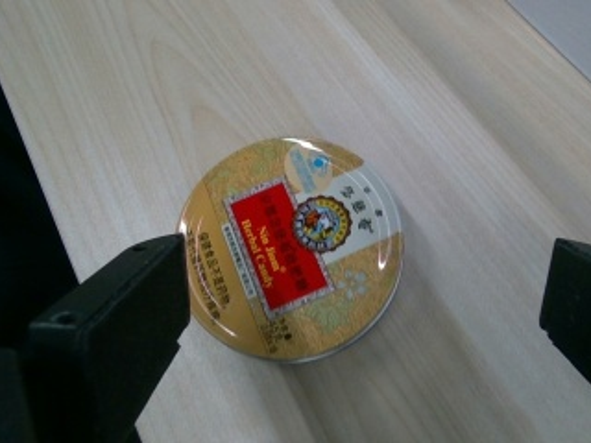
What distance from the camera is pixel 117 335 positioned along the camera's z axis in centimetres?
6.5

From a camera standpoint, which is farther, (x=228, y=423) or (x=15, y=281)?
(x=15, y=281)

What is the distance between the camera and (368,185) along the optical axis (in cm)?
12.4

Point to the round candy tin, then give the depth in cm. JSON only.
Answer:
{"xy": [292, 246], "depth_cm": 12.1}

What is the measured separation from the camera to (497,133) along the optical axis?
0.486 feet

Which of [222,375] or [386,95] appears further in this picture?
[386,95]

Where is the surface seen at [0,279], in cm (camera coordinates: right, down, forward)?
(-15.0, 3.0, 21.5)

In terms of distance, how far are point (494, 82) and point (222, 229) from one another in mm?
122

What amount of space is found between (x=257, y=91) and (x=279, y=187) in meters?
0.060

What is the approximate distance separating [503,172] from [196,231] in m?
0.110

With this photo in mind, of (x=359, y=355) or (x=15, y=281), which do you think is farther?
(x=15, y=281)

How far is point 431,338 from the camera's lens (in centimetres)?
12.8

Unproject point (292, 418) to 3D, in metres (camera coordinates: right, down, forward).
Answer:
(-0.001, 0.061, 0.125)

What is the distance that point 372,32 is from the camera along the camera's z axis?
171 mm

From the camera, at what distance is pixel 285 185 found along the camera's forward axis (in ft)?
0.419

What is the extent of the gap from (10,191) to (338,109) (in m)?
0.200

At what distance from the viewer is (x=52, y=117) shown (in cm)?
17.6

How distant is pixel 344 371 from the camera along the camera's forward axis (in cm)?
12.8
